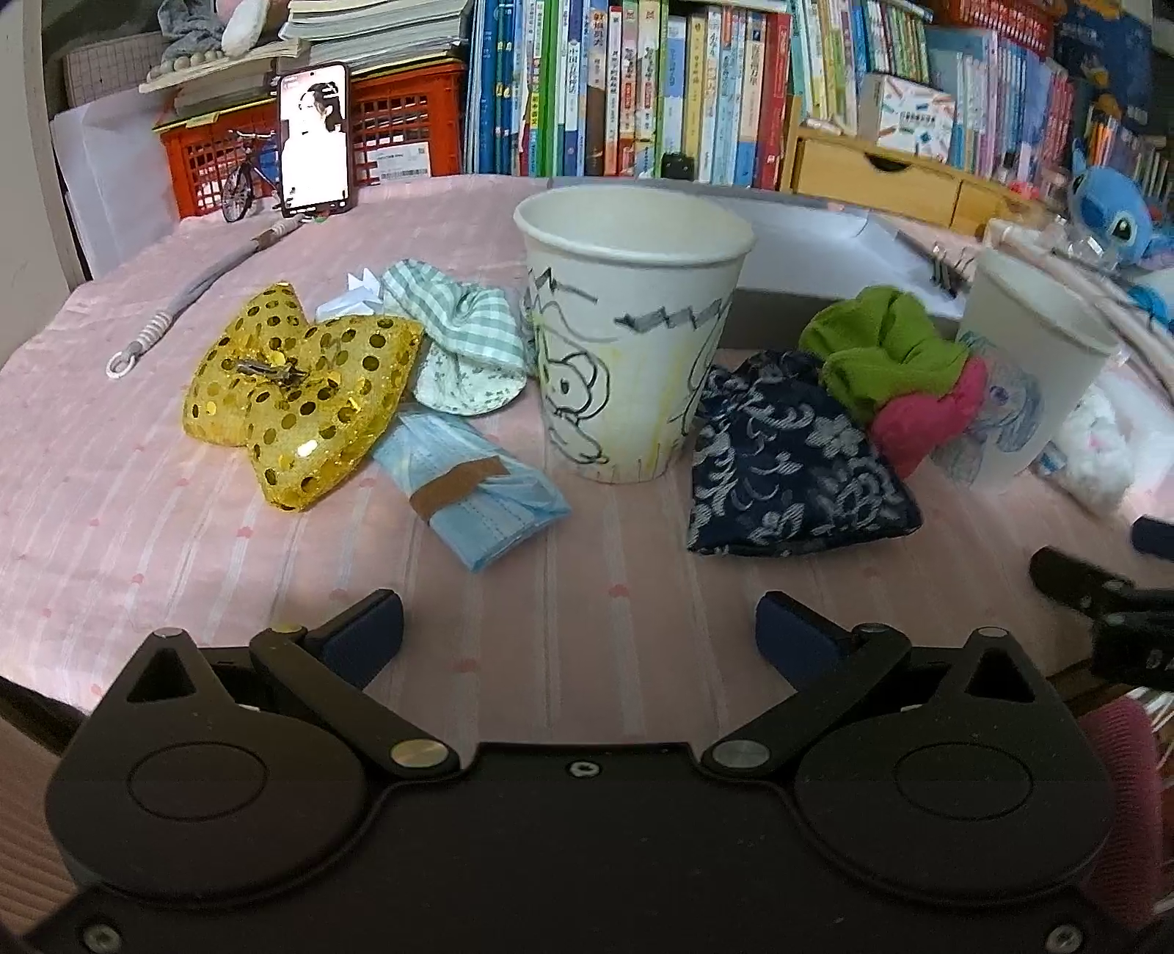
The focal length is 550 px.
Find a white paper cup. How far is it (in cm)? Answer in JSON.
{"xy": [633, 269], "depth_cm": 13.6}
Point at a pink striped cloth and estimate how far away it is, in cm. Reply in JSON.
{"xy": [601, 634], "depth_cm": 15.3}
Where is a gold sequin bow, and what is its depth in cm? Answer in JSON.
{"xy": [295, 392], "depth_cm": 17.7}
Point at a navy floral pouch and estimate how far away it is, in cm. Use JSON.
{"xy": [789, 478], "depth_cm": 16.4}
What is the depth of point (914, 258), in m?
0.367
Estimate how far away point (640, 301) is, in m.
0.143
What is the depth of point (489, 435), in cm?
21.4
